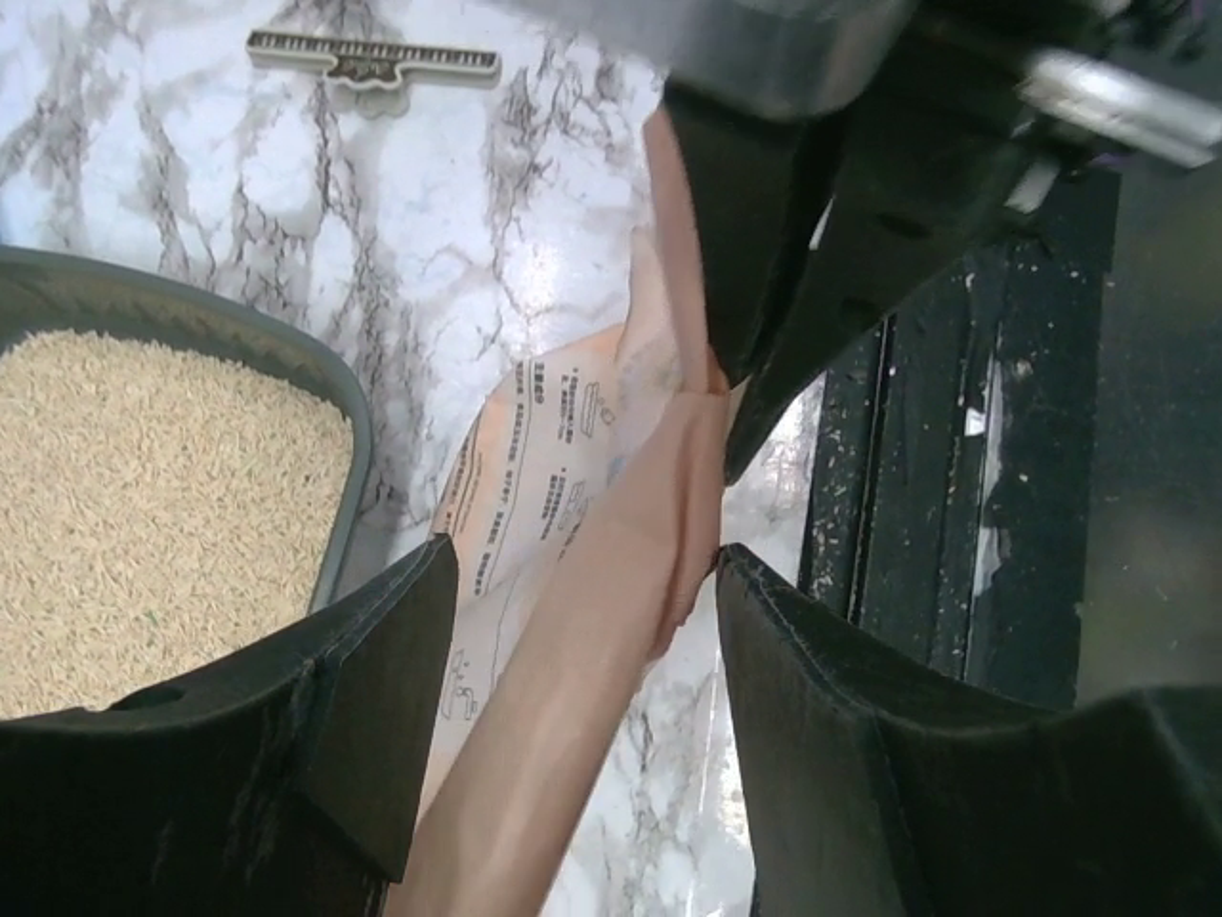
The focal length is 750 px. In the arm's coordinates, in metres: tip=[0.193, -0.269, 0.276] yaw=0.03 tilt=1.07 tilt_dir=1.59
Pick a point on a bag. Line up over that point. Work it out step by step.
Bag: at (573, 574)
Where the gripper would land: (584, 562)
Offset right in the image ~ -0.002 m
Offset up in the image ~ -0.003 m
Image right, in the arm's axes = (cos(yaw), sin(yaw)) = (cos(0.03), sin(0.03)) = (1.000, 0.030)
Image up, in the arm's axes = (-sin(yaw), cos(yaw)) = (-0.030, 1.000)
Move = offset right * image right + offset up * image up = -0.002 * (1.000, 0.030) + (-0.003) * (-0.030, 1.000) = (-0.002, -0.003) m
Target = tip + move = (0.193, -0.269) + (-0.002, -0.003) = (0.191, -0.272) m
Length of the move = sqrt((-0.002)**2 + (-0.003)**2) = 0.004 m
Lined up to begin with (within 0.02 m)? 0.004 < 0.02, so yes
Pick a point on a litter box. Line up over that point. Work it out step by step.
Litter box: at (115, 302)
Where the gripper would land: (584, 562)
Offset right in the image ~ -0.251 m
Offset up in the image ~ 0.150 m
Image right, in the arm's axes = (cos(yaw), sin(yaw)) = (cos(0.03), sin(0.03)) = (1.000, 0.030)
Image up, in the arm's axes = (-sin(yaw), cos(yaw)) = (-0.030, 1.000)
Move = offset right * image right + offset up * image up = -0.251 * (1.000, 0.030) + 0.150 * (-0.030, 1.000) = (-0.256, 0.142) m
Target = tip + move = (0.193, -0.269) + (-0.256, 0.142) = (-0.063, -0.127) m
Length of the move = sqrt((-0.256)**2 + 0.142**2) = 0.293 m
Lined up to begin with (within 0.02 m)? 0.293 >= 0.02, so no
